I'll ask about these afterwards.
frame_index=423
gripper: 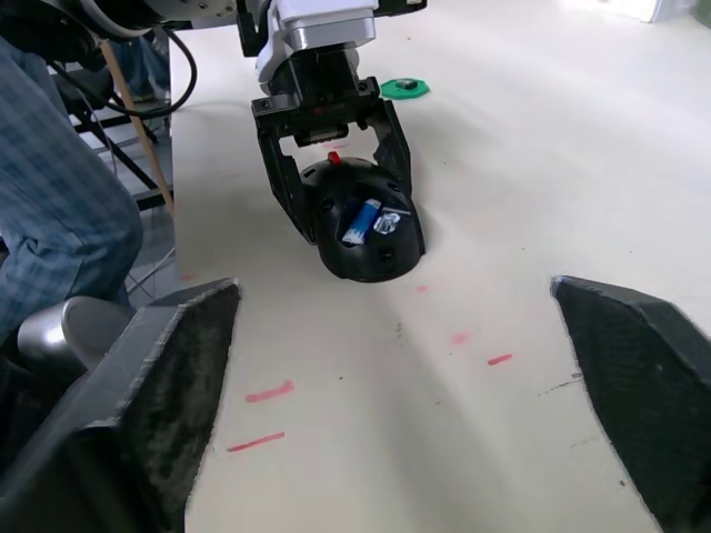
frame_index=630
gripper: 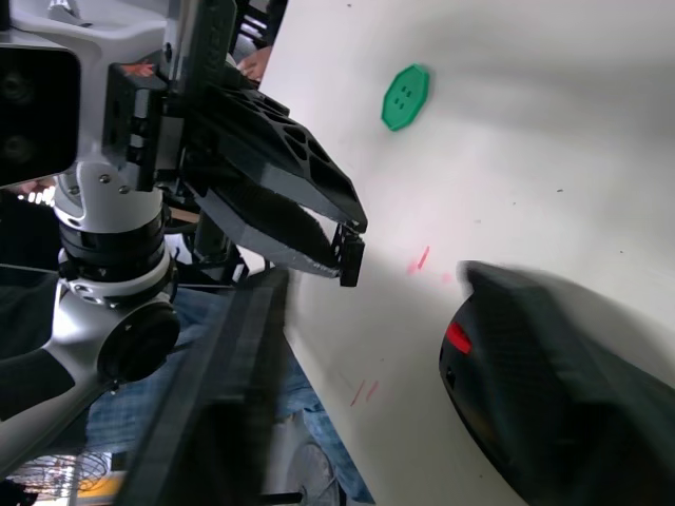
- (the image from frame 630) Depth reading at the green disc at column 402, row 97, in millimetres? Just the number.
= 286
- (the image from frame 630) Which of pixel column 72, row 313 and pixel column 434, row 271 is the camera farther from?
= pixel column 72, row 313
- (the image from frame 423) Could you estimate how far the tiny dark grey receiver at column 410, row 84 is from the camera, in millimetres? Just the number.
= 417
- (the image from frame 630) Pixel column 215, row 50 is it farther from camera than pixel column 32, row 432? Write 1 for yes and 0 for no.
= 0
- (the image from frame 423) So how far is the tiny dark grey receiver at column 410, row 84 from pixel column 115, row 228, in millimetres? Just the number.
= 562
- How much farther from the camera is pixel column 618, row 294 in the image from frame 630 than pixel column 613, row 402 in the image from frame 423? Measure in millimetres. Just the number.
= 73
